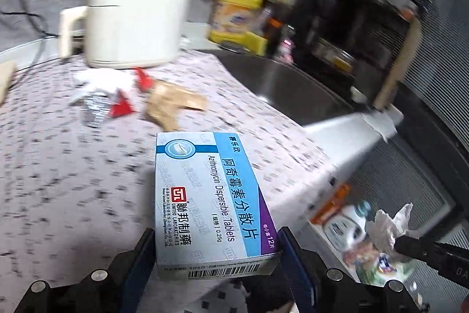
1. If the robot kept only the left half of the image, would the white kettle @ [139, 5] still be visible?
Yes
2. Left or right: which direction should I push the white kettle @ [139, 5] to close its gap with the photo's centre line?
Right
